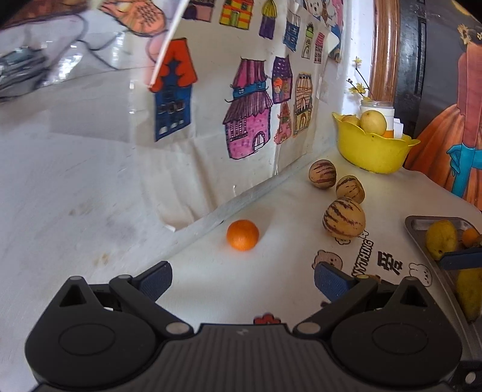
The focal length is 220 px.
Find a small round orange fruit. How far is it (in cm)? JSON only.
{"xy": [242, 234], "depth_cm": 22.0}
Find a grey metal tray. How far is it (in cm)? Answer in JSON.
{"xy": [422, 238], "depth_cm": 25.2}
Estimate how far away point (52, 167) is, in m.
0.10
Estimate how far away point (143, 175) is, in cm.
15.6
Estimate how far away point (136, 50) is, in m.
0.11
